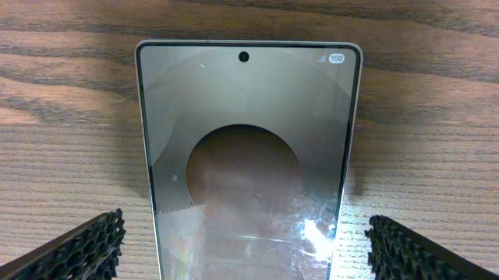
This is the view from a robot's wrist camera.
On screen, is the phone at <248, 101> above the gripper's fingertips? Yes.
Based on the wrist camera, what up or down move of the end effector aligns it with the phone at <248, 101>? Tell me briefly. Move 0.045 meters up.
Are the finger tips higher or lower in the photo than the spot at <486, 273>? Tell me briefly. The finger tips are higher in the photo.
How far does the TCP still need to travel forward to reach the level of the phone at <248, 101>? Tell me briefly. The phone at <248, 101> is 0.015 meters ahead.
